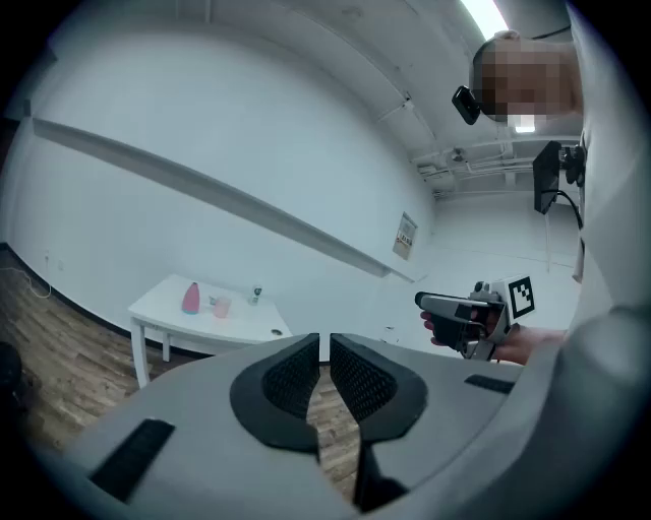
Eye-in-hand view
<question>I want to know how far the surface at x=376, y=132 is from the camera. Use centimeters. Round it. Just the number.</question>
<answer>144</answer>
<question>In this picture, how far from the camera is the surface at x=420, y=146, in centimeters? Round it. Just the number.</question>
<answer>160</answer>
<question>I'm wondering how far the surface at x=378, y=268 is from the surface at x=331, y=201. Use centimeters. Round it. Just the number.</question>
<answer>109</answer>
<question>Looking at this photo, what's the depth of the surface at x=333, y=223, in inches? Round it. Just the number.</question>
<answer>52</answer>
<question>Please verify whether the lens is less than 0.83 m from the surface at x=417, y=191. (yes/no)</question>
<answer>No</answer>
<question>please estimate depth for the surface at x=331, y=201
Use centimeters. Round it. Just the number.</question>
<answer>129</answer>
